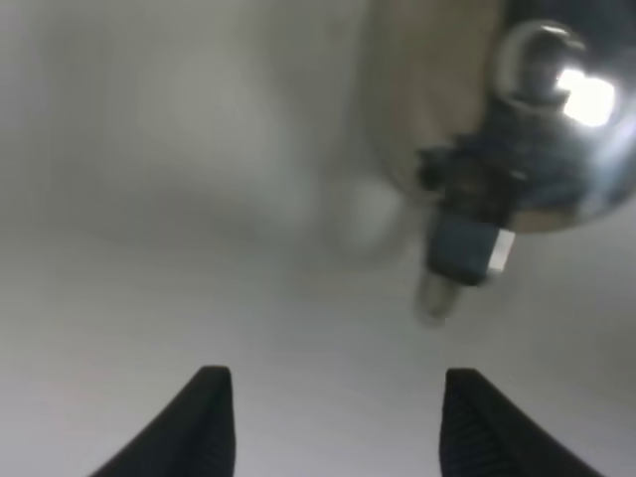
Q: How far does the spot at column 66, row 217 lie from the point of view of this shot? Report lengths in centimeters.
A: 26.4cm
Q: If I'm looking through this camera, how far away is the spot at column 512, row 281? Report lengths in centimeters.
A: 23.4cm
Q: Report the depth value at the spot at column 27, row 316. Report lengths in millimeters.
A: 278mm
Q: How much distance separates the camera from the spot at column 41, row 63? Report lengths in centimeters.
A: 25.2cm
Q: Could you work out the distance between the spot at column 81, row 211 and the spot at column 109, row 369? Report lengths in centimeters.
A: 7.2cm
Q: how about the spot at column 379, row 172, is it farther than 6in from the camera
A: yes
